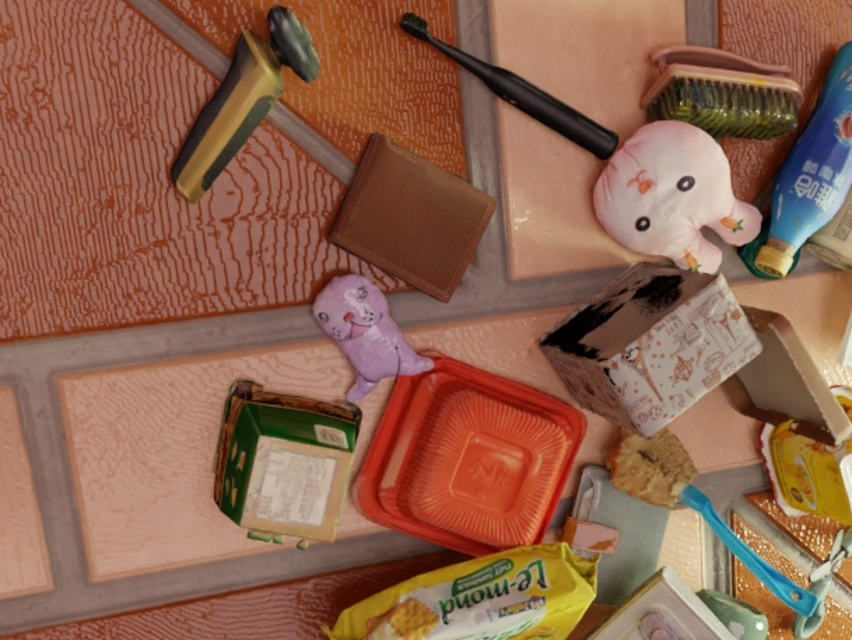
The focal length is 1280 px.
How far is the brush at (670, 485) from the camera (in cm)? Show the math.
Opposite edges: (609, 451), (819, 600)
Actual size across the line of sight: about 23.8 cm
Size in the image = sqrt((819 - 609)^2 + (600 - 451)^2) = 257 px
Depth = focal length * actual size / size in the image = 1280 * 23.8 / 257 = 118.5 cm
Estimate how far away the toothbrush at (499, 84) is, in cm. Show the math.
Opposite edges: (401, 19), (615, 150)
Actual size across the line of sight: about 21.2 cm
Size in the image = sqrt((615 - 401)^2 + (150 - 19)^2) = 251 px
Depth = focal length * actual size / size in the image = 1280 * 21.2 / 251 = 108.1 cm
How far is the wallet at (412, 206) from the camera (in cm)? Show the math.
Opposite edges: (349, 184), (475, 251)
Actual size across the line of sight: about 12.1 cm
Size in the image = sqrt((475 - 349)^2 + (251 - 184)^2) = 143 px
Depth = focal length * actual size / size in the image = 1280 * 12.1 / 143 = 108.3 cm
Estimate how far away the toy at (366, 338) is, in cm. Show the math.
Opposite edges: (342, 274), (387, 377)
Actual size across the line of sight: about 9.5 cm
Size in the image = sqrt((387 - 342)^2 + (377 - 274)^2) = 112 px
Depth = focal length * actual size / size in the image = 1280 * 9.5 / 112 = 108.6 cm
